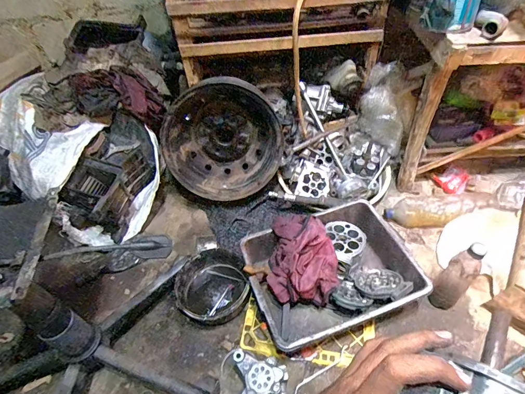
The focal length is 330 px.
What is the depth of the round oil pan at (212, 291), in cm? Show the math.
Edge pixels: (214, 248), (214, 325)
Real size ~ 21.0 cm
Size in the image = 325 - 248 = 77 px
Distance = focal length * real size / size in the image = 330 * 21.0 / 77 = 90.0 cm
